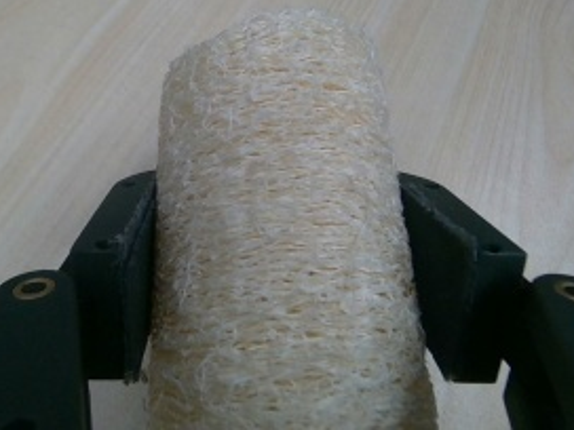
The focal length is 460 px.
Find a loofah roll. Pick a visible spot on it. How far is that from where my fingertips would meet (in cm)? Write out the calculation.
Where the fingertips would meet: at (275, 203), depth: about 11.2 cm
Loofah roll: at (288, 340), depth: about 5.4 cm
Forward = object depth - fingertip depth = 5.4 - 11.2 = -5.8 cm
Right of the fingertips: about -0.4 cm
Down from the fingertips: about 1.3 cm
Distance = sqrt(forward^2 + right^2 + down^2) = sqrt((-5.8)^2 + (-0.4)^2 + 1.3^2) = 6.0 cm
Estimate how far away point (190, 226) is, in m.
0.065
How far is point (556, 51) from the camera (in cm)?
16.2
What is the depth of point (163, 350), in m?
0.063
